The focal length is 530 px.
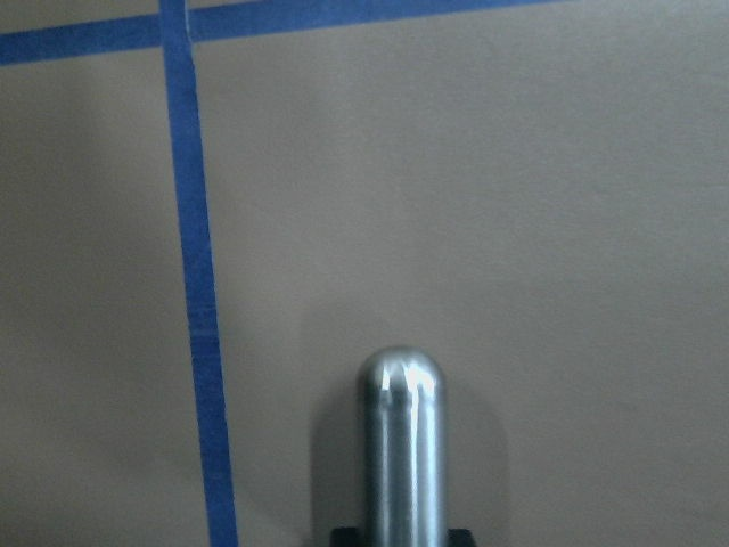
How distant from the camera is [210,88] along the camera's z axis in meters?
0.16

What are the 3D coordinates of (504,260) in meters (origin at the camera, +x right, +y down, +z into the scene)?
(0.041, -0.005, 0.155)

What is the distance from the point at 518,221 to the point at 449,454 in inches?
2.87

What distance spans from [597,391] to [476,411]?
0.04 meters

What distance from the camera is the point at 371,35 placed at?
0.15 m

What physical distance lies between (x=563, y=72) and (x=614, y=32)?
0.056ft

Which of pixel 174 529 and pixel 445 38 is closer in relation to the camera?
pixel 445 38

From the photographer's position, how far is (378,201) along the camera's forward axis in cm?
15.8

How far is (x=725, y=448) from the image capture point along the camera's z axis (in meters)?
0.15

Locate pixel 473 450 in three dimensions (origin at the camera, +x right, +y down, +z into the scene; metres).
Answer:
(0.033, 0.053, 0.161)

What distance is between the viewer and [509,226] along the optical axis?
15.4 cm

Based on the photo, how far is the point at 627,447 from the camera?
15.5 cm

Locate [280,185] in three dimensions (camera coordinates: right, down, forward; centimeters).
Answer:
(-2.6, -2.8, 16.1)

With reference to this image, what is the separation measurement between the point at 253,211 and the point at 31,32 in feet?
0.30

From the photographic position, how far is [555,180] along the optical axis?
151 mm

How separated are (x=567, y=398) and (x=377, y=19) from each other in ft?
0.41

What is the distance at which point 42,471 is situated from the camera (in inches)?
7.05

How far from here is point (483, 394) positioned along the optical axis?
15.9 centimetres

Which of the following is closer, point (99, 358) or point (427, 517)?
point (427, 517)

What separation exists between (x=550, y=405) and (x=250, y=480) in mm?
97
